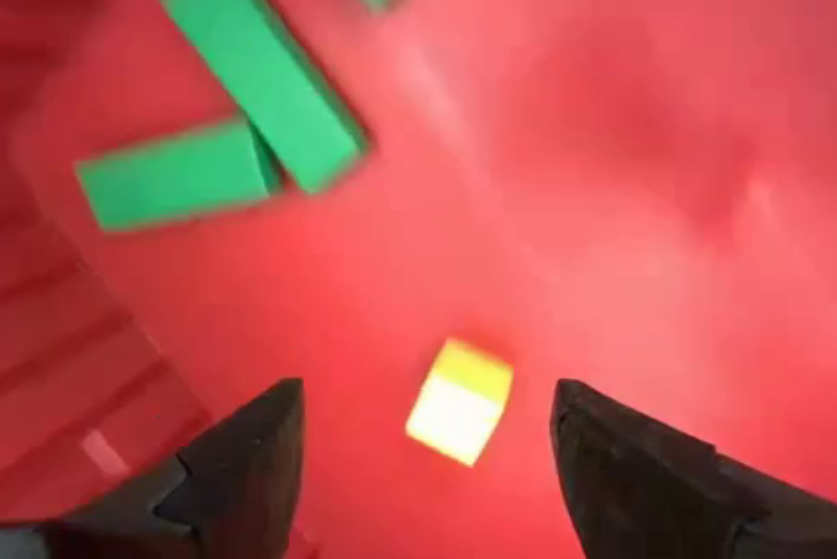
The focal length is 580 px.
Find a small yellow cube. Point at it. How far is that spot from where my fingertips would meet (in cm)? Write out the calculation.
Where the fingertips would meet: pixel (440, 406), depth ~ 10.9 cm
Small yellow cube: pixel (459, 400), depth ~ 22.1 cm
Forward = object depth - fingertip depth = 22.1 - 10.9 = 11.2 cm
Right of the fingertips ~ 1.8 cm
Down from the fingertips ~ 1.7 cm
Straight-line distance = sqrt(forward**2 + right**2 + down**2) = sqrt(11.2**2 + 1.8**2 + 1.7**2) = 11.5 cm
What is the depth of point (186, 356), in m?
0.299
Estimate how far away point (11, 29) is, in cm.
21.7
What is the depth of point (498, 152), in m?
0.215
